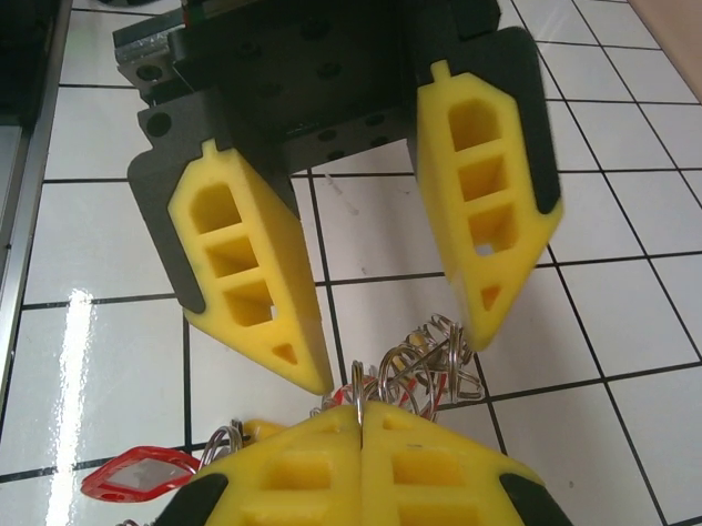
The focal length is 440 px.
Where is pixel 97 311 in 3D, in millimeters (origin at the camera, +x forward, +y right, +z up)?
(283, -165, -31)

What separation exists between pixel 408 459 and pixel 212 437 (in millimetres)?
222

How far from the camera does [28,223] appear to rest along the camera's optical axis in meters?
0.302

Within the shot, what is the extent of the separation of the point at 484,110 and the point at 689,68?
67.0 centimetres

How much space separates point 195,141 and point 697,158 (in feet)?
1.890

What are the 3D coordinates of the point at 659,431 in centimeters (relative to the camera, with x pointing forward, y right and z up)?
(32.0, 22.9, -12.5)

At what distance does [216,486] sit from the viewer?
0.061 m

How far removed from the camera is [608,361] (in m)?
0.339

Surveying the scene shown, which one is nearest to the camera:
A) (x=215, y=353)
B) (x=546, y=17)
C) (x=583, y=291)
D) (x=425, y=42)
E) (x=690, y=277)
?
(x=425, y=42)

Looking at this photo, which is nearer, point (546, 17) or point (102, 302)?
point (102, 302)

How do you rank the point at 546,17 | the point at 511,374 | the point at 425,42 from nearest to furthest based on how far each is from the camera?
the point at 425,42 → the point at 511,374 → the point at 546,17

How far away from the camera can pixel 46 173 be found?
323 millimetres

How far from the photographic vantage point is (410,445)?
0.071 m

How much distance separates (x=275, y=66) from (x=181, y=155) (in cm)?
3.2

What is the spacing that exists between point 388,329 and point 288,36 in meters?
0.242

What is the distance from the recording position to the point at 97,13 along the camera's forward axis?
0.410 meters

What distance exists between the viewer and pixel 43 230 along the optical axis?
302 millimetres

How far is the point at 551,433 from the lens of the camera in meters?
0.303

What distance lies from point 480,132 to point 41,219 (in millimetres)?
320

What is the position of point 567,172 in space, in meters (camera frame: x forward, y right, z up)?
(0.431, 0.214, 0.089)

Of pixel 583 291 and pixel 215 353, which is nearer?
pixel 215 353

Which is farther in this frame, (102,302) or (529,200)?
(102,302)

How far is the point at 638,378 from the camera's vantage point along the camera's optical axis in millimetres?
337
